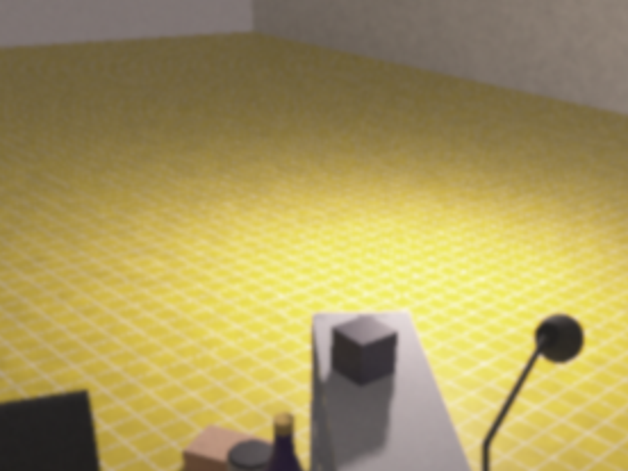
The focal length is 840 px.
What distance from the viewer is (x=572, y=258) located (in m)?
2.294

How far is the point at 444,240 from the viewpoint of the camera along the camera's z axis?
7.890ft

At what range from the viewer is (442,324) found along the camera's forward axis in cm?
189.5

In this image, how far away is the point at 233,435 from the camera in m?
1.401

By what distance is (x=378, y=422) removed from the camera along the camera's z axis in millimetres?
1001
